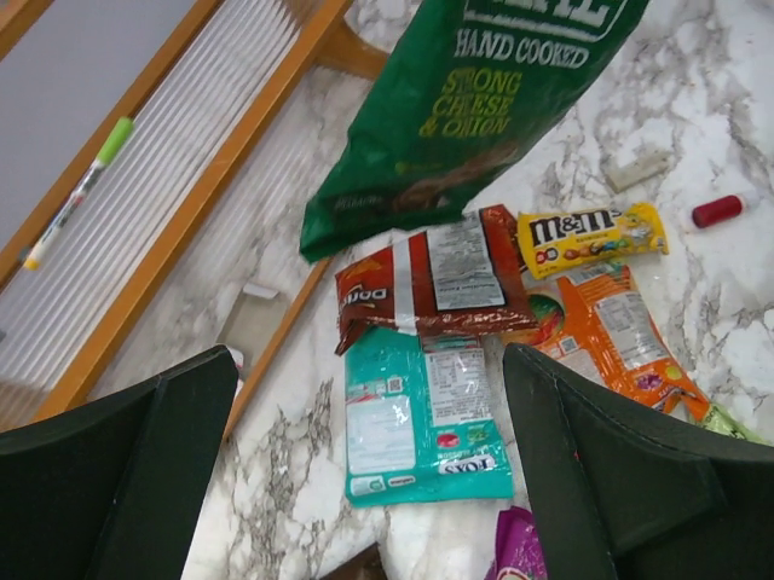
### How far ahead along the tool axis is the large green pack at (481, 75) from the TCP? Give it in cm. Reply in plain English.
Counting only the direction the gripper points, the large green pack at (481, 75) is ahead of the jaw tips by 15.4 centimetres.

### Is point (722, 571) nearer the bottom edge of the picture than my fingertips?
Yes.

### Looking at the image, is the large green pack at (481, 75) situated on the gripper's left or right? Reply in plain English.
The large green pack at (481, 75) is positioned to the gripper's right.

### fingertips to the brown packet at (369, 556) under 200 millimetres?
no

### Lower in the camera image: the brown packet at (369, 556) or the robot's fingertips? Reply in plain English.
The brown packet at (369, 556) is lower in the camera image.

